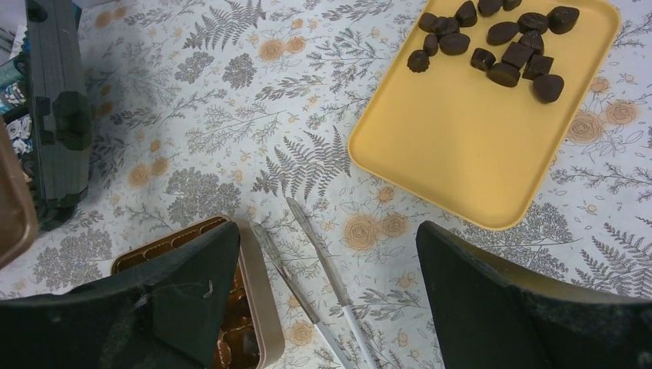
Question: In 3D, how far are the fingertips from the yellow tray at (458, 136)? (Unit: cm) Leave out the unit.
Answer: 31.2

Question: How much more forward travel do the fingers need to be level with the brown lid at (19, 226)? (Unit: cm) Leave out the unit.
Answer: 8.9

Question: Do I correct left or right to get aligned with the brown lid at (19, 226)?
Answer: left

